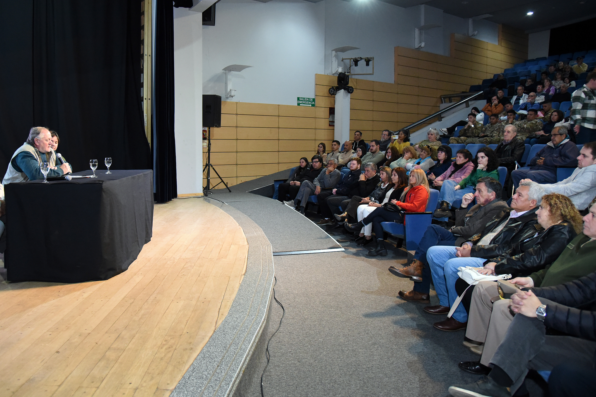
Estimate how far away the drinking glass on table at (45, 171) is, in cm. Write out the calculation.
Endpoints: (44, 162), (44, 182)
Physical span ~ 13.9 cm
Apparent span = 182 - 162 = 20 px
Focal length ~ 380 px
Distance = focal length * physical span / apparent span = 380 * 13.9 / 20 = 264.1 cm
